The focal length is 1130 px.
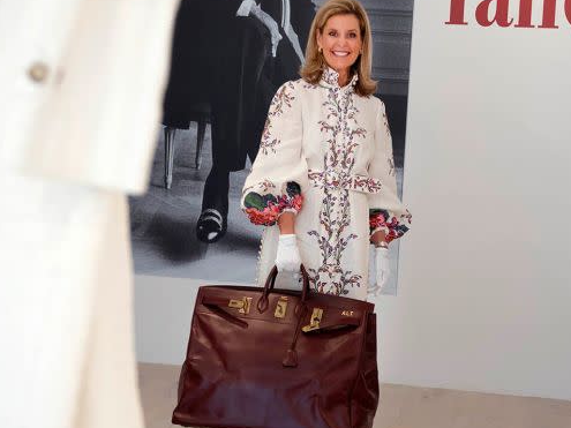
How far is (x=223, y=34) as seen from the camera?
5.36 metres

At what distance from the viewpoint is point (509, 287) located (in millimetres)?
5104

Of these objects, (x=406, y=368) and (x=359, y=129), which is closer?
(x=359, y=129)

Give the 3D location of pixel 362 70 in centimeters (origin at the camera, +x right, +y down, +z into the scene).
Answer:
(26, -47, 373)

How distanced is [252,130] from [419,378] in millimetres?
1407

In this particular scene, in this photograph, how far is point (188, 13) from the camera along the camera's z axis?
17.7 ft

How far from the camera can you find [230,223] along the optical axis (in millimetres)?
5409

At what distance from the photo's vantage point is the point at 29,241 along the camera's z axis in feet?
4.12

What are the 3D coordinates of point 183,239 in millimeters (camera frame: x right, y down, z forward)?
(-489, 123, 5462)

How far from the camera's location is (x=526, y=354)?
16.8ft

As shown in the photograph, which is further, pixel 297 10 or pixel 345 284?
pixel 297 10

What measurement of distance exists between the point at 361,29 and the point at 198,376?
1254 millimetres

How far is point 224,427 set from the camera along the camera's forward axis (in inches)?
128

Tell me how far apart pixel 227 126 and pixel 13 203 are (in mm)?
4131

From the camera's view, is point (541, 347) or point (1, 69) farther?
point (541, 347)

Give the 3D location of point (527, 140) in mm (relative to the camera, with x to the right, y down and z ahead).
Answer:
(1094, -334, 5038)

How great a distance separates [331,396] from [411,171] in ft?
7.00

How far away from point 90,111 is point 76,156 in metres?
0.06

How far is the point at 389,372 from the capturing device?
5256 millimetres

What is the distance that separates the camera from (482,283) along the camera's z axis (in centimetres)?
513

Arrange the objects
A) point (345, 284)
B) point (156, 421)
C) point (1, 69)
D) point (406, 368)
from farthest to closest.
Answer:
point (406, 368)
point (156, 421)
point (345, 284)
point (1, 69)

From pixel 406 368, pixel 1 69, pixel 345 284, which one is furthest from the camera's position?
pixel 406 368

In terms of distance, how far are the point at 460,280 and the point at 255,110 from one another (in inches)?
49.4
